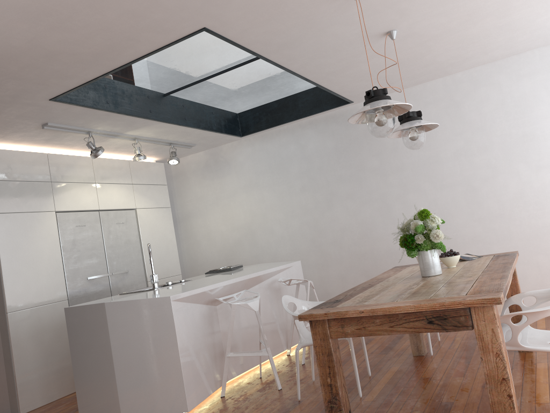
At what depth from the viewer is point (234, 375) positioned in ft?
13.3

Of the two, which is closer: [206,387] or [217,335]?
[206,387]

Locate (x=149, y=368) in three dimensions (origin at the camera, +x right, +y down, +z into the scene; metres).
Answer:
(-0.90, 1.16, 3.41)

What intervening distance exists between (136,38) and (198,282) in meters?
2.12

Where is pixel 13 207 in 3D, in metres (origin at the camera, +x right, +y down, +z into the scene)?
(-2.49, 0.01, 4.54)

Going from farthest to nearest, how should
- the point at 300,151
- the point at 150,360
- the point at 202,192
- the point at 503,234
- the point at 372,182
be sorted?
1. the point at 202,192
2. the point at 300,151
3. the point at 372,182
4. the point at 503,234
5. the point at 150,360

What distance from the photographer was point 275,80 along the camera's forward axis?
5064 mm

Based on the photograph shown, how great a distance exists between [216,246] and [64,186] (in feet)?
6.96

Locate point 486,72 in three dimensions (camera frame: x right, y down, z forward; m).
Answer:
(2.12, -1.34, 4.77)

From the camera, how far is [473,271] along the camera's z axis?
291 cm

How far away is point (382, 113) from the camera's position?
2.68 meters

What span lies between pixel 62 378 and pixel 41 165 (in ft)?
6.99

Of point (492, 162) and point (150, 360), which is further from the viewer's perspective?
point (492, 162)

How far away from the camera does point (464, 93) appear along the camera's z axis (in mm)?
4871

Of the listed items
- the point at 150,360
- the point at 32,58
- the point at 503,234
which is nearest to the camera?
the point at 32,58

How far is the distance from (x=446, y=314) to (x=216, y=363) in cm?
224

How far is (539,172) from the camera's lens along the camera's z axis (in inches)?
180

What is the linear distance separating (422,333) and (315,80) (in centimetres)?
240

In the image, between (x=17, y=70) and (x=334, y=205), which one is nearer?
(x=17, y=70)

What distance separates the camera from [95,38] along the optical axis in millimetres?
2862

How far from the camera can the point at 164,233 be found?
6.25m

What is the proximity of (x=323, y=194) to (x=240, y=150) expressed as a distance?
1293mm

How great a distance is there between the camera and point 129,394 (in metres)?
3.44
